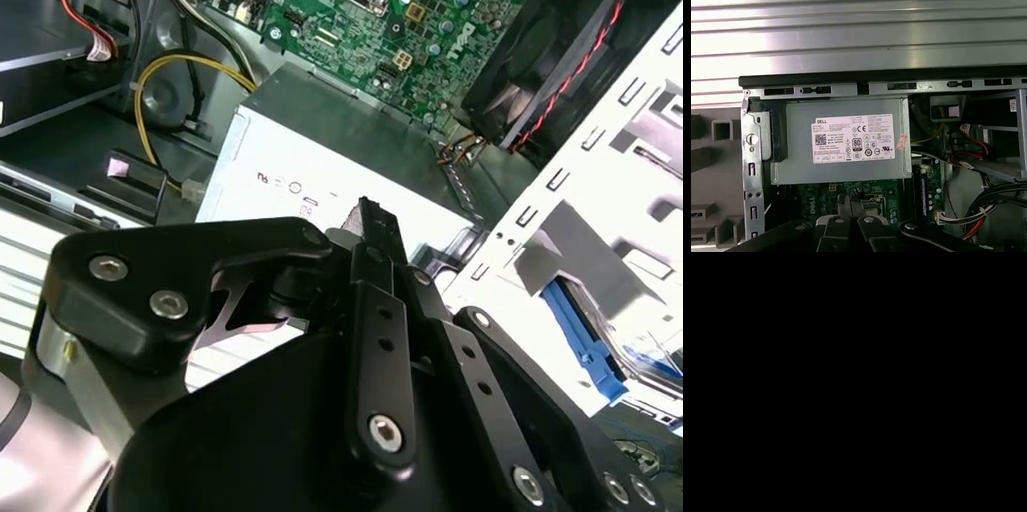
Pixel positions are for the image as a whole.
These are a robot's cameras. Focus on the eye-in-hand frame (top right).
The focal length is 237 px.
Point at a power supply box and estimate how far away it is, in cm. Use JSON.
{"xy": [842, 151], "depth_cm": 22.2}
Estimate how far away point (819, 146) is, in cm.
22.2
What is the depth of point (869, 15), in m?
0.39
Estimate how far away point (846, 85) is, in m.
0.21
